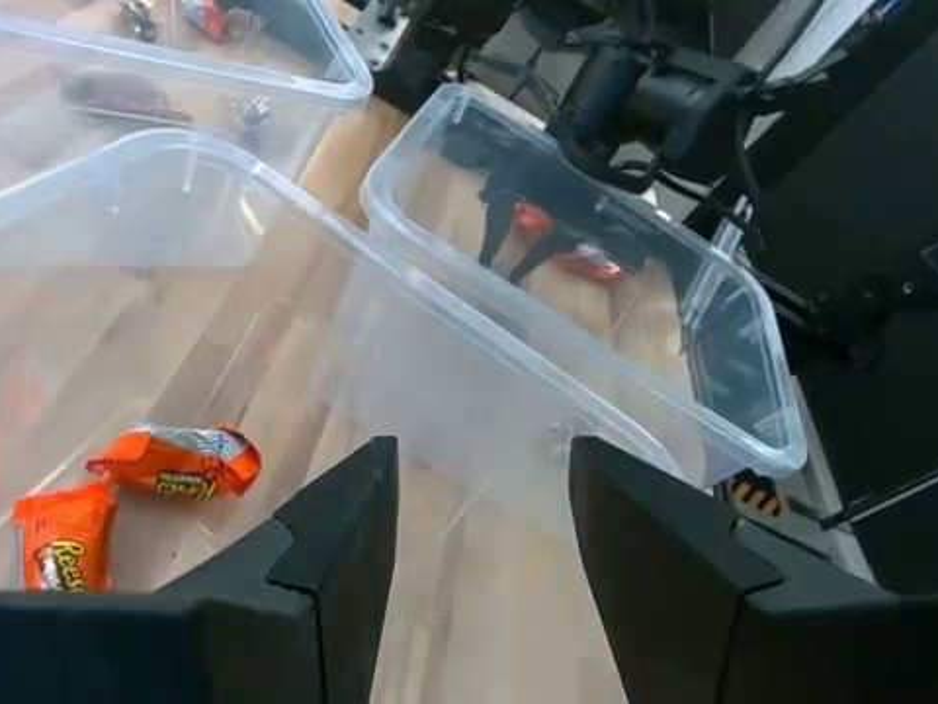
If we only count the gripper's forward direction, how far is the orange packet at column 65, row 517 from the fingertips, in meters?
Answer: Moving straight along its axis, the tool tip reaches the level of the orange packet at column 65, row 517 after 0.125 m.
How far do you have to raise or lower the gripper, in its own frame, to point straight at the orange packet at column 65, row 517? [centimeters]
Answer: The up/down offset of the orange packet at column 65, row 517 from the tool axis, in the gripper frame, is 9.5 cm down.
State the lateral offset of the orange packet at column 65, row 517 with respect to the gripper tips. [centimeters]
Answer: The TCP must translate sideways to align with the orange packet at column 65, row 517, by 16.4 cm left.
